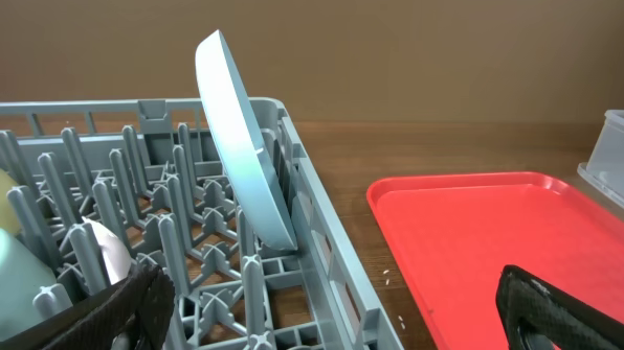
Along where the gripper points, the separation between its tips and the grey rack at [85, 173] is 23.9 cm.
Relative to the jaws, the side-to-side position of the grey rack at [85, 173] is 26.2 cm to the left.
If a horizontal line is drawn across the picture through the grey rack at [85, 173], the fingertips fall below it.
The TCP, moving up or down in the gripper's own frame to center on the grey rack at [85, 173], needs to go 9.3 cm down.
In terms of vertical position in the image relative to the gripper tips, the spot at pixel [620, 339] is further down.
